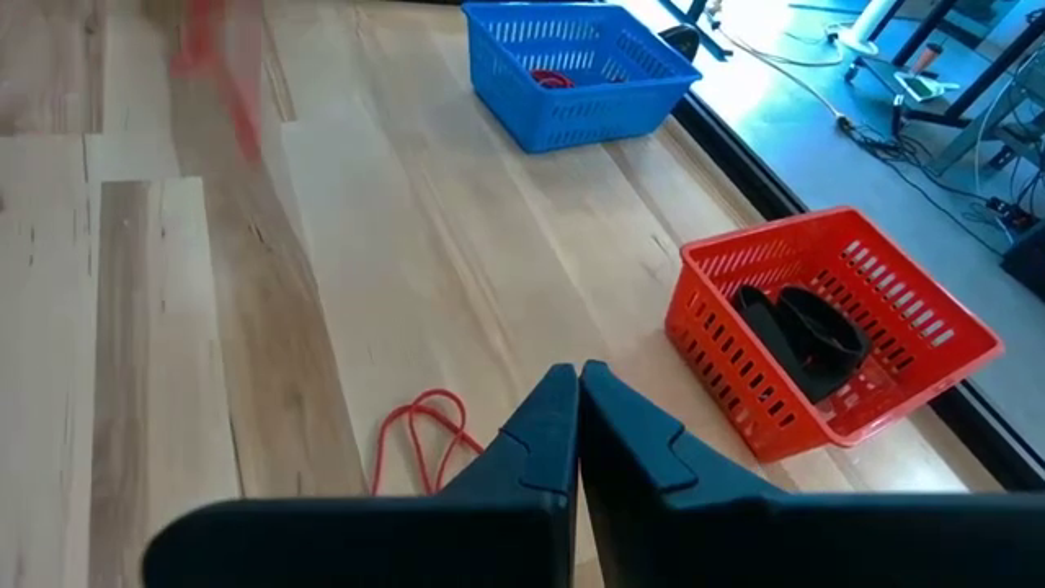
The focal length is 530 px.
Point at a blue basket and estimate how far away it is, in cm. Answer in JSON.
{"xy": [585, 41], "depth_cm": 44.8}
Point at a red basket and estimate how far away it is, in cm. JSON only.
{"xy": [825, 252], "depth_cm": 33.7}
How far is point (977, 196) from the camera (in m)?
2.538
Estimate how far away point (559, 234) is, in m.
0.328
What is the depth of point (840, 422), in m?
0.282
